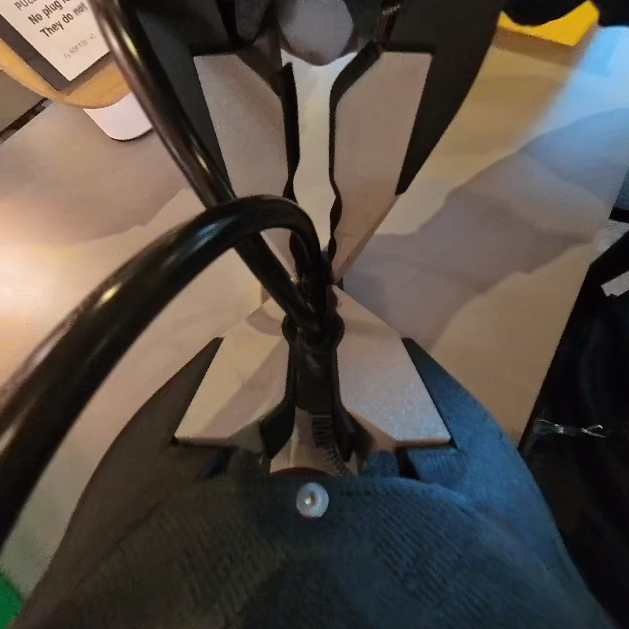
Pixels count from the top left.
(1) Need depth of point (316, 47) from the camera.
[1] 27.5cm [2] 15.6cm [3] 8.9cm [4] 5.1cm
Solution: 3
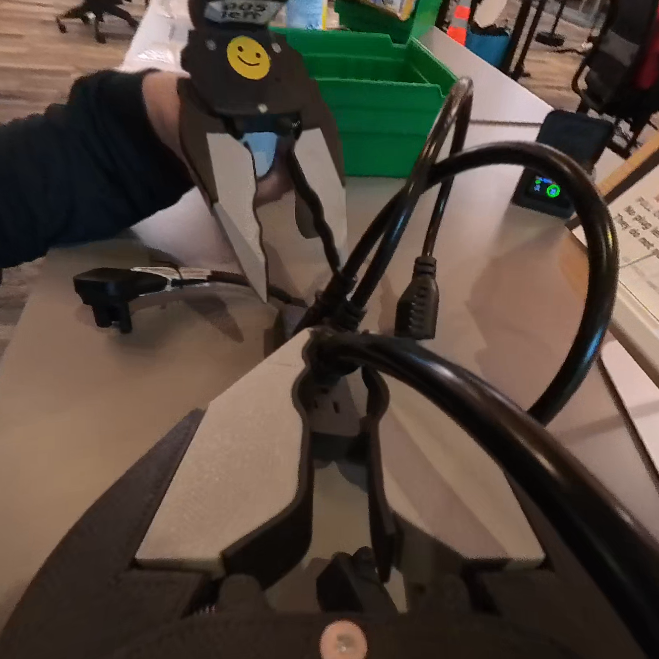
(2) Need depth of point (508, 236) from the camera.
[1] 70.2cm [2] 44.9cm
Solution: 2
